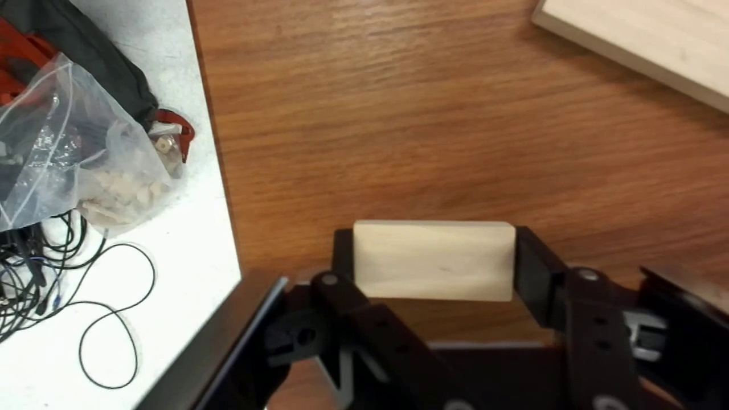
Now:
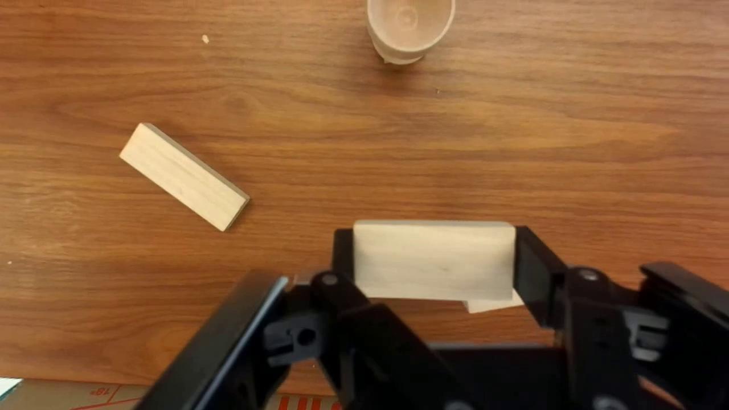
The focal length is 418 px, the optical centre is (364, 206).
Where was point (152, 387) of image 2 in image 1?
on the gripper
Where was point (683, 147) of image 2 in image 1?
out of view
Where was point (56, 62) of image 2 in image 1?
out of view
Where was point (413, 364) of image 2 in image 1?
on the gripper
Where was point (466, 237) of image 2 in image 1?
moved
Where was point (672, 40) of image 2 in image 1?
out of view
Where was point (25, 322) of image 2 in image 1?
hidden
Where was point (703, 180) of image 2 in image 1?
out of view
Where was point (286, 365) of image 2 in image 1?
on the gripper
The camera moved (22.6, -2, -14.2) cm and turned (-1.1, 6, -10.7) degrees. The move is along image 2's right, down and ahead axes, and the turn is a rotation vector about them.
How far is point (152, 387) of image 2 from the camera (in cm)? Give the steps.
Match in image 1: it moves with the camera, so can't triangulate
Depth ≈ 8.1 cm
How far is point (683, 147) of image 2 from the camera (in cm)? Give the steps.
Match in image 1: out of view, so can't triangulate
Depth ≈ 30.1 cm
